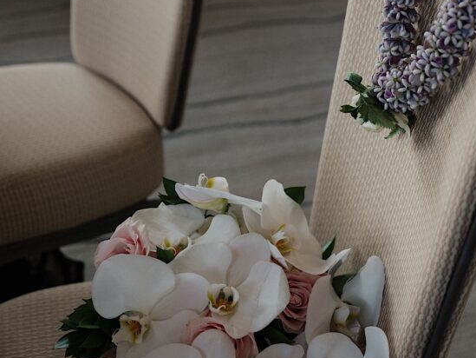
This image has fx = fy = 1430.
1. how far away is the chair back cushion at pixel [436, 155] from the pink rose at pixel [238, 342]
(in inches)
About 8.2 in, straight-line.
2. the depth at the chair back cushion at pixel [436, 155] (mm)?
1043 mm, roughly.
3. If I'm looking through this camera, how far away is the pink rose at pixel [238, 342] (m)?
That's 1.092 m.
